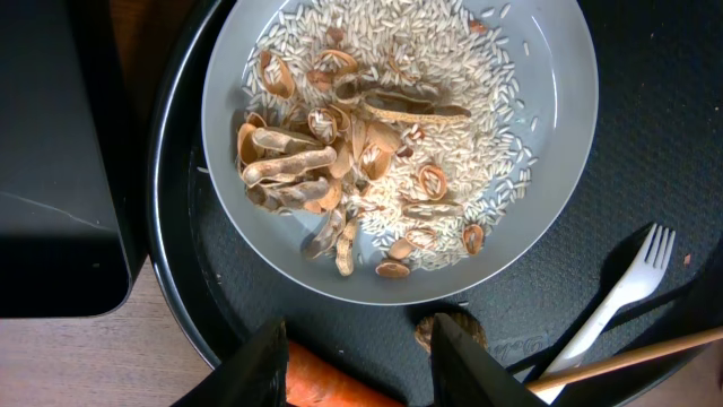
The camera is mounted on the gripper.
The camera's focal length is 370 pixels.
(1) how much do we translate the arm in the plane at right angles to the fingers to target the plate at (556, 74)
Use cm.
Solution: 9.6 to the right, 5.1 up
(2) Where does the round black tray at (651, 180) sit laterally compared with the fingertips (cm)?
Solution: 17.0 to the right
(3) How far to go forward till I'm level with the round black tray at (651, 180) (cm)?
Solution: 12.7
(4) Forward distance along the gripper's axis, fingertips to the plate at (556, 74) (cm)?
Solution: 11.8
